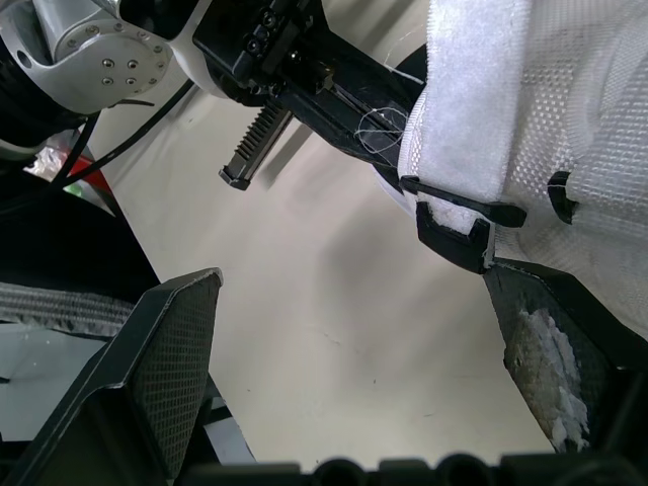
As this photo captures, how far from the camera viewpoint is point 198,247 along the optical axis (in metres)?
0.219

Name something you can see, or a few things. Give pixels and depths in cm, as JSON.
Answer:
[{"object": "white strap", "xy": [466, 101], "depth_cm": 8.2}]

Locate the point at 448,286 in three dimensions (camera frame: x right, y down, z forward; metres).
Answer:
(0.042, 0.014, 0.135)

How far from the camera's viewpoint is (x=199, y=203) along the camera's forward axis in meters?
0.229

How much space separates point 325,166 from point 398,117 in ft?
0.220

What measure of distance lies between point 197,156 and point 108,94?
0.060 m

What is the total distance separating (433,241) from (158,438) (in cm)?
8.2

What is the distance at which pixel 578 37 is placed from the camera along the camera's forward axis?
0.077 meters

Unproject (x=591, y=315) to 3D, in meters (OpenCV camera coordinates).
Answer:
(0.045, 0.012, 0.066)

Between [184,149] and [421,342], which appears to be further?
[184,149]

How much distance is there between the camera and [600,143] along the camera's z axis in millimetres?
73

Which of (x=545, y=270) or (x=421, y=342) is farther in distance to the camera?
(x=421, y=342)

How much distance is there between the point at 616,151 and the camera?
0.232ft

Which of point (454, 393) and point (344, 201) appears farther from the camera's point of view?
point (344, 201)

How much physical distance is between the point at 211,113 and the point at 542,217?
21.3 centimetres

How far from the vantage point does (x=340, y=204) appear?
17.4 centimetres

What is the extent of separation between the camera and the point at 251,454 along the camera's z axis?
16.2 centimetres

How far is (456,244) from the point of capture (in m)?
0.104
